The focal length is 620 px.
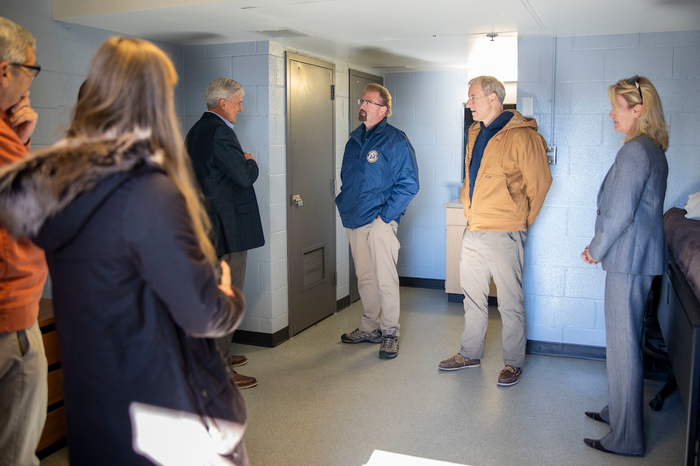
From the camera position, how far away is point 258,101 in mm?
4092

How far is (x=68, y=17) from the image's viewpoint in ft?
10.8

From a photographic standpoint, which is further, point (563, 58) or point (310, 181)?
point (310, 181)

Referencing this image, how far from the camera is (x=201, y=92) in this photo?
4.29 meters

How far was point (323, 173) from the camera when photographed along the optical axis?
479 centimetres

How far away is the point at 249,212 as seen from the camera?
367cm

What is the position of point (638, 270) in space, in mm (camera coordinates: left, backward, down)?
(-1195, -2571, 154)

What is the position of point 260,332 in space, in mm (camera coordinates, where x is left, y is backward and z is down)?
(620, -4301, 688)

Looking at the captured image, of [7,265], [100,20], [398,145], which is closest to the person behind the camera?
[7,265]

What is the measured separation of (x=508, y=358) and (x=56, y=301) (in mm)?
2866

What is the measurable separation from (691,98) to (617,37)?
56cm

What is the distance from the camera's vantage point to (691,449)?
210 centimetres

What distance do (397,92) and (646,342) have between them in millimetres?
3337

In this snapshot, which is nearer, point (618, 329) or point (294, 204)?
point (618, 329)

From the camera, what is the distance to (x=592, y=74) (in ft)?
12.6

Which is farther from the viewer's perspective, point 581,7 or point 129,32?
point 129,32

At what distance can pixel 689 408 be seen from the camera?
2054 millimetres

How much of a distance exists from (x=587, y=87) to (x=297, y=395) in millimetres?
2551

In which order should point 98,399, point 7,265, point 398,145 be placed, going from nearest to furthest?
point 98,399
point 7,265
point 398,145

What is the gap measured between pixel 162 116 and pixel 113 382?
566 mm

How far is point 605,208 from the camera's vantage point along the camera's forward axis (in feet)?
8.63

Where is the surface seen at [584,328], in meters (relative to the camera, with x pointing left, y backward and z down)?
(-1.52, -4.02, 0.62)

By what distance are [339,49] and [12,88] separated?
9.93 feet
